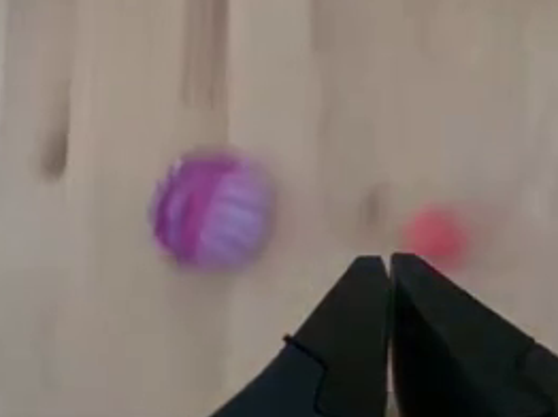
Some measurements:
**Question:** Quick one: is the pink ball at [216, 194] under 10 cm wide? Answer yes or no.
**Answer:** yes

